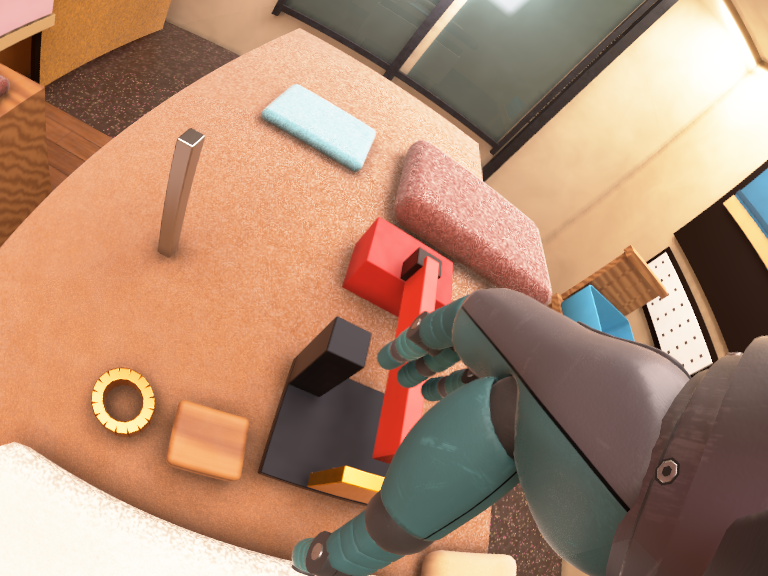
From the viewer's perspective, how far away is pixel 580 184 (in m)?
2.713

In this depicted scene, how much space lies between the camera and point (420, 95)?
7.997 feet

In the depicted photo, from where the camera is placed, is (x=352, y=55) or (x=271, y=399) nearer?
(x=271, y=399)

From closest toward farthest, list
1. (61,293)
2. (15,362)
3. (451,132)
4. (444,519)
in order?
(444,519), (15,362), (61,293), (451,132)

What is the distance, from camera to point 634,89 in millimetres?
2003

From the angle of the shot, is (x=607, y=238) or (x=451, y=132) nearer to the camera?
(x=451, y=132)

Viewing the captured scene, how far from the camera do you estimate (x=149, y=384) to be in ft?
1.223

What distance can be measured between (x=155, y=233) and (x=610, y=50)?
108.24 inches

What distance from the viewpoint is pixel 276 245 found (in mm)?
623

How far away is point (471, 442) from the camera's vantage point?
0.074 meters

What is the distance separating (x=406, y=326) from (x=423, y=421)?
1.471ft

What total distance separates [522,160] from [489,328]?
297.4 centimetres

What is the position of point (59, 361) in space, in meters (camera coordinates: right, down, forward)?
(-0.407, 0.092, 0.330)

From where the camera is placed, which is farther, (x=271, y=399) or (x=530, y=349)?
(x=271, y=399)

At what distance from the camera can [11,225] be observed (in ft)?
2.413

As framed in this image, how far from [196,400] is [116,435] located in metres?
0.119

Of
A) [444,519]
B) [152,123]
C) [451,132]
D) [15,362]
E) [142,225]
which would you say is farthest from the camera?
[451,132]

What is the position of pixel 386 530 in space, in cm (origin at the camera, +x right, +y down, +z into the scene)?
(0.1, 6.4, 8.4)

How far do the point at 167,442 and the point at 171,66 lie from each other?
2494 mm

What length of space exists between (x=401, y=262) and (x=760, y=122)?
2897mm

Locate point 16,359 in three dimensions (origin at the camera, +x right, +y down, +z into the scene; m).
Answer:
(-0.459, 0.089, 0.291)

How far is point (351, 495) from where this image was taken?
0.405 metres

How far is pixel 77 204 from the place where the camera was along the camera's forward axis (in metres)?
0.431
